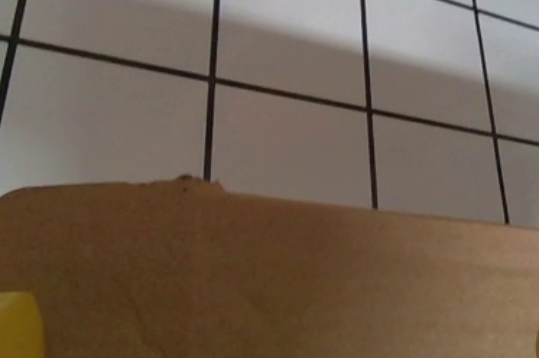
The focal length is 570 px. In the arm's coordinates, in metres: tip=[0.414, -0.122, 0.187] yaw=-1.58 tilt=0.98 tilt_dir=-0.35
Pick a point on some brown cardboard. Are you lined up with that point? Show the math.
Brown cardboard: pixel (221, 324)
Spot straight below the gripper: (258, 328)
Offset right in the picture ≈ -0.007 m
Offset up in the picture ≈ 0.001 m
Picture right, in the arm's axes = (cos(yaw), sin(yaw)) = (cos(-1.58), sin(-1.58)) = (-0.009, -1.000)
Picture up, in the arm's axes = (-sin(yaw), cos(yaw)) = (1.000, -0.009)
Move = offset right × picture right + offset up × picture up = -0.007 × (-0.009, -1.000) + 0.001 × (1.000, -0.009) = (0.001, 0.007) m
Goal = tip + move = (0.414, -0.122) + (0.001, 0.007) = (0.415, -0.115) m
Distance to move = √(0.001² + 0.007²) = 0.007 m
Lined up (within 0.02 m)? 0.007 < 0.02, so yes
